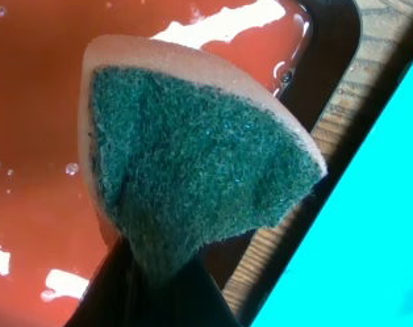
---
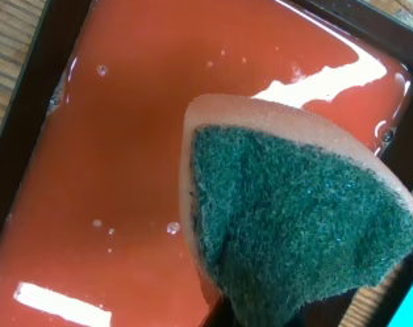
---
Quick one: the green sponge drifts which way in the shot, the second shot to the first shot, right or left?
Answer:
left
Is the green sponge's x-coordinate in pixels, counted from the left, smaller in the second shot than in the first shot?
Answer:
no
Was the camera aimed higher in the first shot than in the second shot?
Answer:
no
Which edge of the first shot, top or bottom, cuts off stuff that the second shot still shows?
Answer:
top
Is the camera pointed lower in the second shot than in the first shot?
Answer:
no
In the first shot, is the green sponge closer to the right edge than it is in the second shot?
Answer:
no
